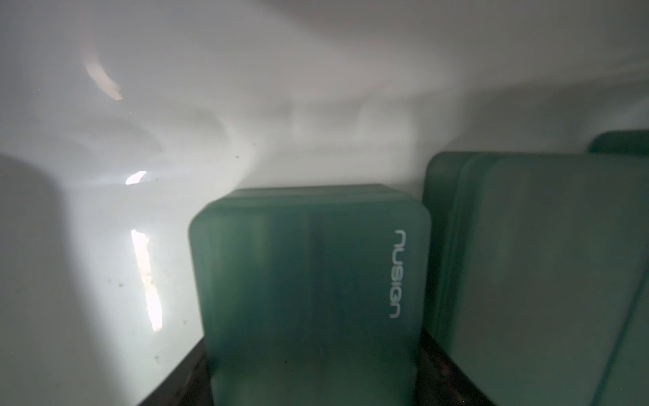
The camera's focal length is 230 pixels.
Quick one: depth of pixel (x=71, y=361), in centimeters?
In camera coordinates, pixel (x=71, y=361) has a depth of 9.3 cm.

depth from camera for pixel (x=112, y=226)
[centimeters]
The camera is separated from pixel (x=112, y=226) by 8.1 cm.

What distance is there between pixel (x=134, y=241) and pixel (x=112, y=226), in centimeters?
Taking depth into account, pixel (x=134, y=241) and pixel (x=112, y=226) are 0.8 cm apart.

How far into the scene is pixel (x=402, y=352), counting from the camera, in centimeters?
In camera coordinates, pixel (x=402, y=352) has a depth of 6.9 cm.

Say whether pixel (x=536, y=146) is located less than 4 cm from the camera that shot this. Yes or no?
no

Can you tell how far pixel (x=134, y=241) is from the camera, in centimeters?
Pixel (x=134, y=241) has a depth from the camera of 8.3 cm.

